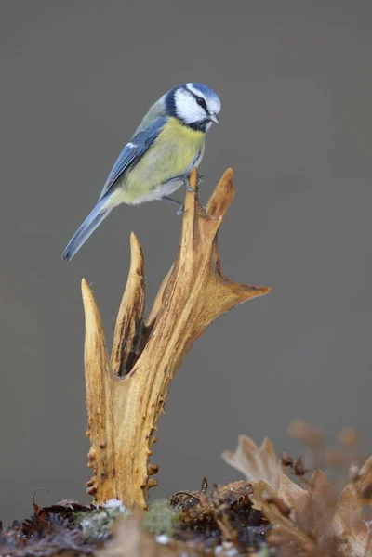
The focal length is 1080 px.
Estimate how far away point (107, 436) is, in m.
0.49
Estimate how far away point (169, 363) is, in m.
0.50
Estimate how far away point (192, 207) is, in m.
0.52
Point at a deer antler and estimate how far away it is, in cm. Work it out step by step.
Location: (152, 347)
Edges: (96, 500), (230, 169)
Apparent span = √((230 - 96)² + (500 - 169)²) = 357 px
Actual span ≈ 16.7 cm
Depth = focal length · actual span / apparent span = 1080 · 16.7 / 357 = 50.5 cm
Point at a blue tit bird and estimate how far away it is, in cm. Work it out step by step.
Location: (155, 155)
Edges: (66, 259), (211, 90)
Apparent span = √((211 - 66)² + (259 - 90)²) = 223 px
Actual span ≈ 12.4 cm
Depth = focal length · actual span / apparent span = 1080 · 12.4 / 223 = 60.1 cm
